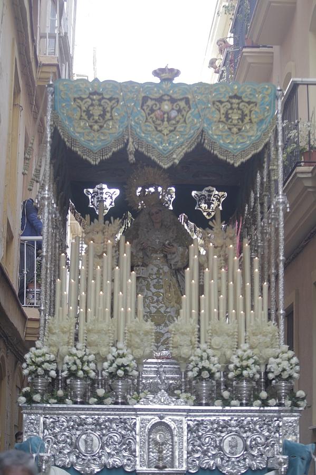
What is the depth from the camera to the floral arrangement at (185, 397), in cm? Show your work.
Edges: (174, 393), (195, 399)
Physical size across the line of sight ≈ 19.7 cm
Size in the image = √((195 − 174)² + (399 − 393)²) = 22 px
Focal length ≈ 880 px
Depth = focal length × physical size ÷ size in the image = 880 × 19.7 ÷ 22 = 788.0 cm
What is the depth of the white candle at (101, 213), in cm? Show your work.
Edges: (101, 200), (101, 223)
Physical size across the line of sight ≈ 26.3 cm
Size in the image = 223 − 200 = 23 px
Depth = focal length × physical size ÷ size in the image = 880 × 26.3 ÷ 23 = 1006.3 cm
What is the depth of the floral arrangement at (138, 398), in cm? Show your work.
Edges: (127, 400), (147, 396)
Physical size across the line of sight ≈ 18.5 cm
Size in the image = √((147 − 127)² + (400 − 396)²) = 20 px
Depth = focal length × physical size ÷ size in the image = 880 × 18.5 ÷ 20 = 814.0 cm
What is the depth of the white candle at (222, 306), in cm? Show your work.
Edges: (222, 295), (222, 321)
Physical size across the line of sight ≈ 24.0 cm
Size in the image = 321 − 295 = 26 px
Depth = focal length × physical size ÷ size in the image = 880 × 24.0 ÷ 26 = 812.3 cm
